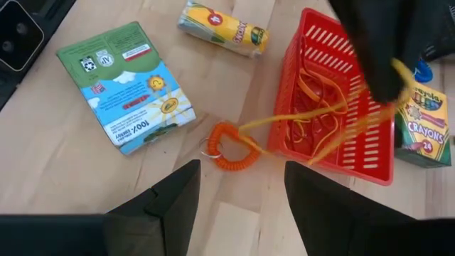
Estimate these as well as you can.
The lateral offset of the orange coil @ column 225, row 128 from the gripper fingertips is 1.1 centimetres left.
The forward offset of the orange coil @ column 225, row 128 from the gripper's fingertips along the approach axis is 11.9 centimetres.
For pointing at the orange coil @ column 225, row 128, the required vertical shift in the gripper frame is down.
